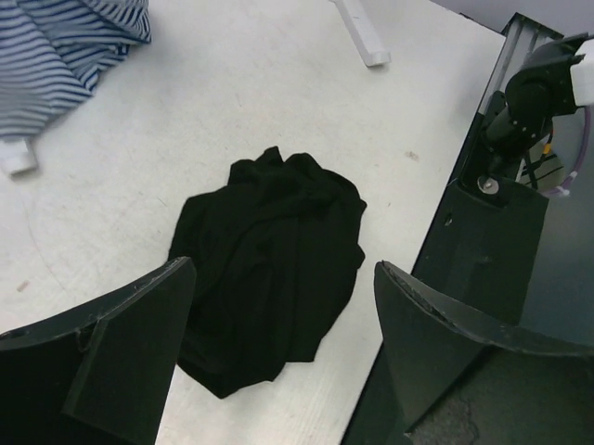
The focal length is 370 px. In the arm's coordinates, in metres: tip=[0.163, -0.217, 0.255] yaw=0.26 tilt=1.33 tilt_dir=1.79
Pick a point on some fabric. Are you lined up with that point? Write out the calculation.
Fabric: pixel (269, 240)
Where the gripper would land if lowered vertically: (257, 335)
Offset right in the image ≈ 0.006 m
Offset up in the image ≈ 0.089 m
Image right, in the arm's axes = (cos(yaw), sin(yaw)) = (cos(0.26), sin(0.26)) = (0.966, 0.257)
Image up, in the arm's axes = (-sin(yaw), cos(yaw)) = (-0.257, 0.966)
Move = offset right * image right + offset up * image up = 0.006 * (0.966, 0.257) + 0.089 * (-0.257, 0.966) = (-0.017, 0.088) m
Goal = tip + move = (0.163, -0.217) + (-0.017, 0.088) = (0.146, -0.129) m
Distance to move = sqrt((-0.017)^2 + 0.088^2) = 0.090 m
Lined up (within 0.02 m)? 0.090 >= 0.02, so no
